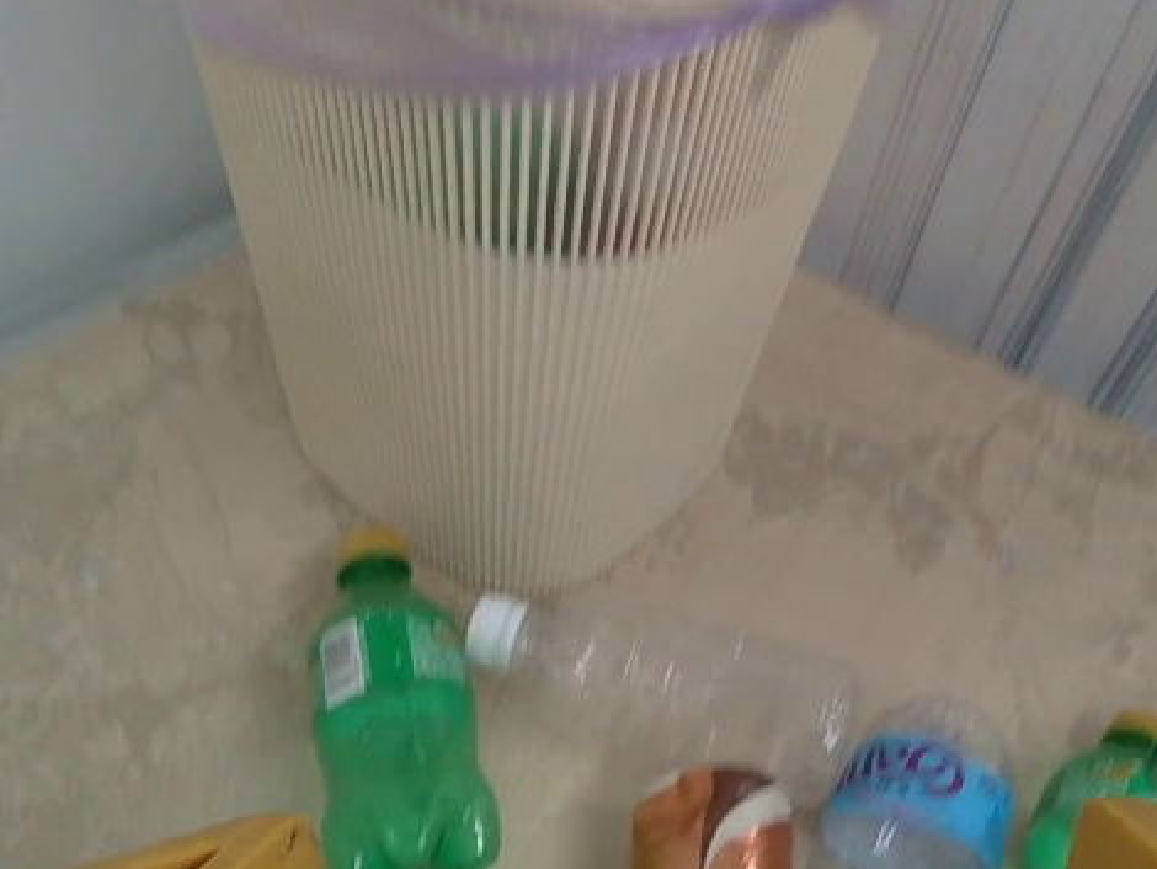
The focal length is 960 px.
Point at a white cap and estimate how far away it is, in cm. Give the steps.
Location: (496, 626)
Opposite edges: (481, 666), (505, 596)
Size in pixels = √((505 − 481)² + (666 − 596)²) = 74 px
True size ≈ 3.1 cm
Depth = focal length × true size ÷ size in pixels = 960 × 3.1 ÷ 74 = 40.2 cm
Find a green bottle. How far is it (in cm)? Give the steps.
Location: (412, 808)
Opposite edges: (317, 736), (471, 703)
Size in pixels = √((471 − 317)² + (736 − 703)²) = 157 px
True size ≈ 5.7 cm
Depth = focal length × true size ÷ size in pixels = 960 × 5.7 ÷ 157 = 34.9 cm
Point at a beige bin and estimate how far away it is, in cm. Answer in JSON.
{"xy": [523, 286], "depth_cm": 32.4}
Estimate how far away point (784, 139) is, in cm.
33.5
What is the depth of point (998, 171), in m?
0.668
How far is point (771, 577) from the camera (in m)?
0.501
